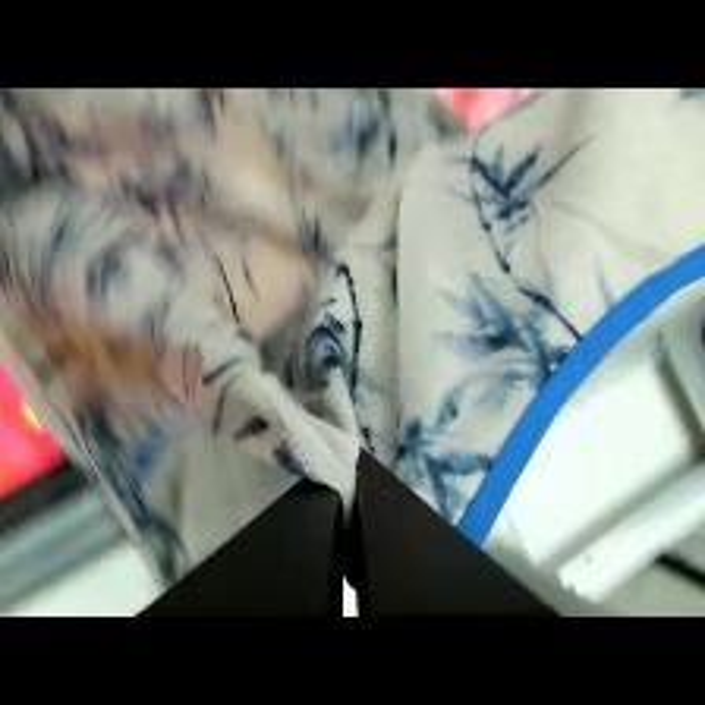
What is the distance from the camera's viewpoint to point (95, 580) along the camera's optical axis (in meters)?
0.470

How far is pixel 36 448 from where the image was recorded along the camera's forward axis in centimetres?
45.5

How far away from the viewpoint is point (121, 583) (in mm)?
476

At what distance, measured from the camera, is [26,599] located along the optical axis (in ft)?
1.498

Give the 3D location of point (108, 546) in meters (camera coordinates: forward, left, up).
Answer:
(0.472, 0.137, -0.114)

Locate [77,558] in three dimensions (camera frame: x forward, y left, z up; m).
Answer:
(0.465, 0.155, -0.120)

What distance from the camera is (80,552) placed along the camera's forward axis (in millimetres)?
465

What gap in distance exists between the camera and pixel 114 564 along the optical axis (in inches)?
18.66

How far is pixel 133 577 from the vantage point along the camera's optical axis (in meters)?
0.478

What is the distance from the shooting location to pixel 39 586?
45.9 cm

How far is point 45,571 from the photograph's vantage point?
460 mm
